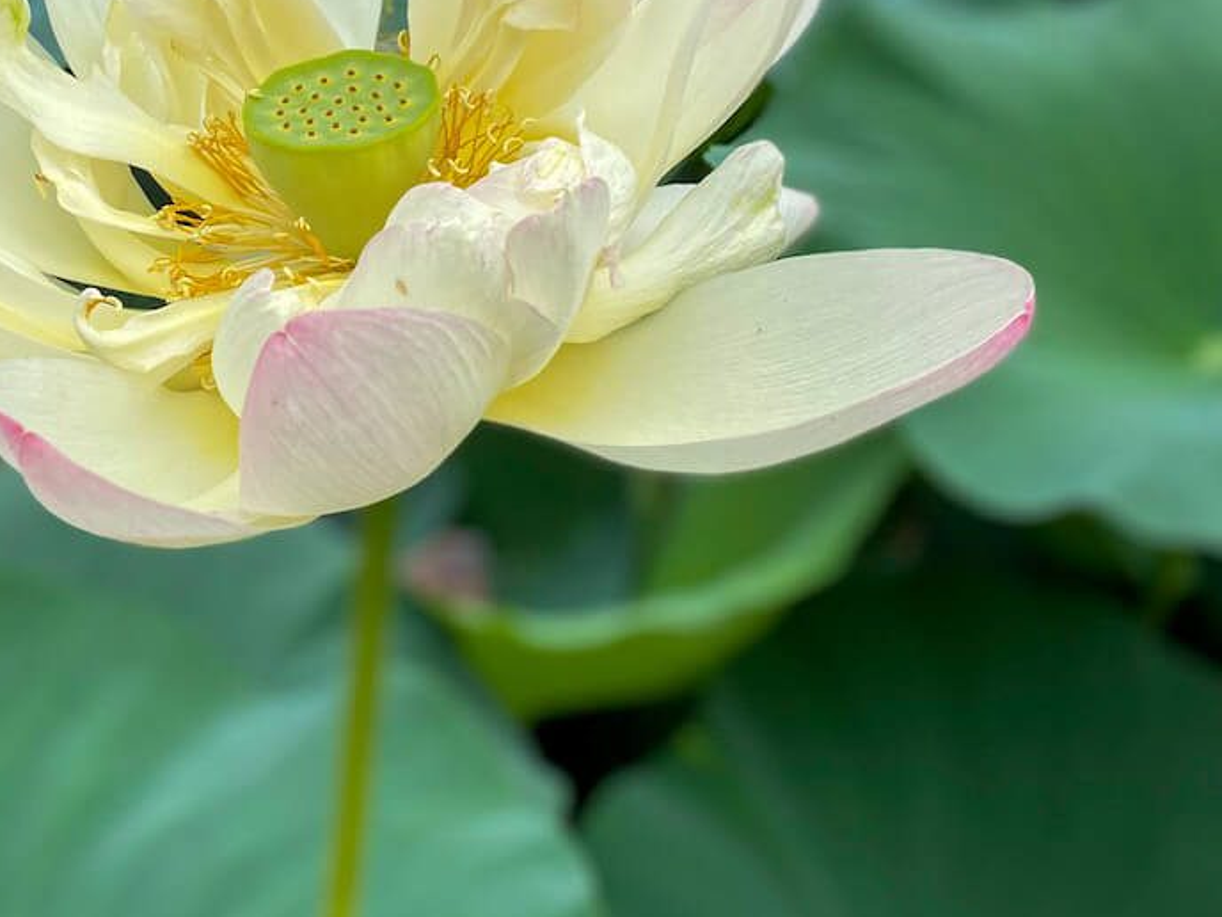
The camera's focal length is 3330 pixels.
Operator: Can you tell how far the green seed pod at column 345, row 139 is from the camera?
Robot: approximately 48.3 cm
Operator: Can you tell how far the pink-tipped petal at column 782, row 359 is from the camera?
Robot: approximately 46.2 cm
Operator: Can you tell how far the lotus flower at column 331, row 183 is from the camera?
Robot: approximately 48.8 cm
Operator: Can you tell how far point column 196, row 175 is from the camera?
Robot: approximately 51.6 cm
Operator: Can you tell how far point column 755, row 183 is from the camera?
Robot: approximately 47.0 cm
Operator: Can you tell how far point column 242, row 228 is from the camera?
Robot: approximately 51.6 cm
